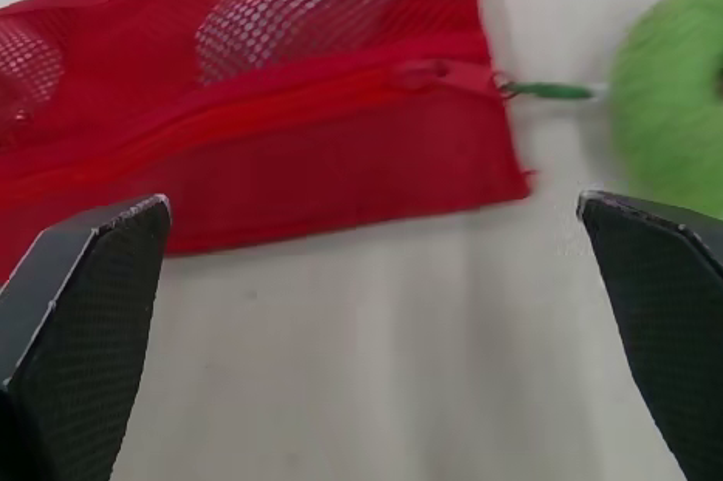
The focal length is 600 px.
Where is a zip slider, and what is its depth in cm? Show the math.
Position in the image: (421, 73)
Edge pixels: (394, 71), (495, 80)
Size in the image = √((495 - 394)² + (80 - 71)²) = 101 px
Physical size ≈ 2.7 cm
Distance from the camera = focal length × physical size / size in the image = 600 × 2.7 / 101 = 16.0 cm
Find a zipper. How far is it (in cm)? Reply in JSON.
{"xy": [311, 102], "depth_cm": 16.8}
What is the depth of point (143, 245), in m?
0.088
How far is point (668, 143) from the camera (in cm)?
13.2
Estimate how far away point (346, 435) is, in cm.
13.0
